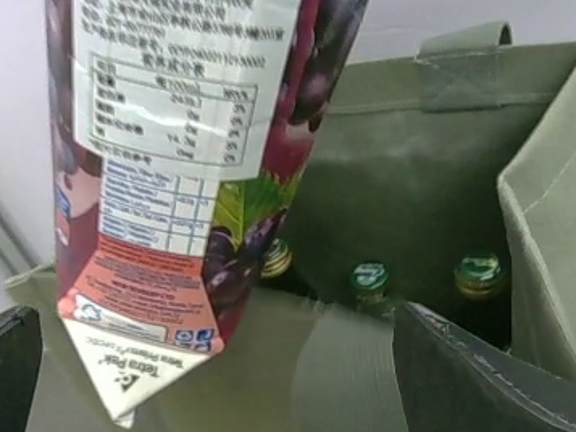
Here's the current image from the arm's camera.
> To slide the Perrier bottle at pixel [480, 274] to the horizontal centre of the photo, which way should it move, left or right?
left
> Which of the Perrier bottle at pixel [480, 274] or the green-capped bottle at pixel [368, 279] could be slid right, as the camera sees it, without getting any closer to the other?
the Perrier bottle
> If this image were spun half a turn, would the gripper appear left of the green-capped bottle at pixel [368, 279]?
no
